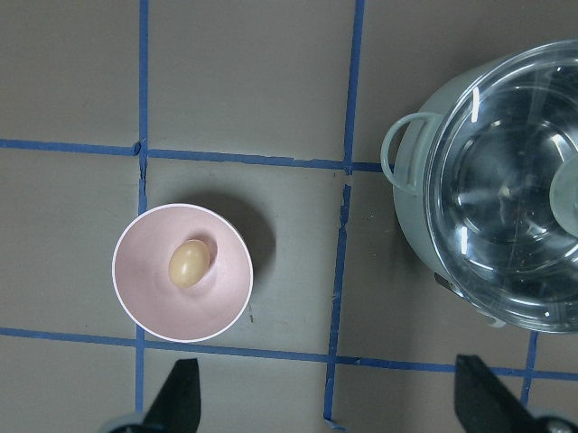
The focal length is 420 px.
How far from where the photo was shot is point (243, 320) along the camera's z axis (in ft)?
1.697

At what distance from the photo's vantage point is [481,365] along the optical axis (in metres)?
0.135

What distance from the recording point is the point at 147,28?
470 millimetres

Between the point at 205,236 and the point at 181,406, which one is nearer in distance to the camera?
the point at 181,406

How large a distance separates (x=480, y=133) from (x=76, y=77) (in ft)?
1.484

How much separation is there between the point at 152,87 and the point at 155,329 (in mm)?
271

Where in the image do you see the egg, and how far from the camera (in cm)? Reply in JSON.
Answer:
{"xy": [188, 263], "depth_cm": 47.6}

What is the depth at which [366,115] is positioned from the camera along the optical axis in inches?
18.65

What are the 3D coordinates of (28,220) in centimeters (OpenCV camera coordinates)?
(-32.1, 0.3, 51.0)

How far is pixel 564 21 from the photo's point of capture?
1.474 feet

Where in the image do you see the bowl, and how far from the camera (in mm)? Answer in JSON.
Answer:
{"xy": [145, 297], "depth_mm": 472}

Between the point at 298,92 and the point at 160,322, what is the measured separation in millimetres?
299

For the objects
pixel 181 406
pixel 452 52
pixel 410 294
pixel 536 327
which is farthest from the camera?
pixel 410 294

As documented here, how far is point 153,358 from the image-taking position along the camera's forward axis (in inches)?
20.86

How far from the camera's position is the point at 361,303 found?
507 mm

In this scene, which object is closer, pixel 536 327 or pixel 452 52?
pixel 536 327

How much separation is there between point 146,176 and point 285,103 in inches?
7.28

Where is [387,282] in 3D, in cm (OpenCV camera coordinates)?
(11.5, 7.7, 50.1)

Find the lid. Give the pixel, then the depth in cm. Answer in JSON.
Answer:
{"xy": [505, 198], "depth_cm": 44.6}

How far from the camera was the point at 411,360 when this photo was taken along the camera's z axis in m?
0.514
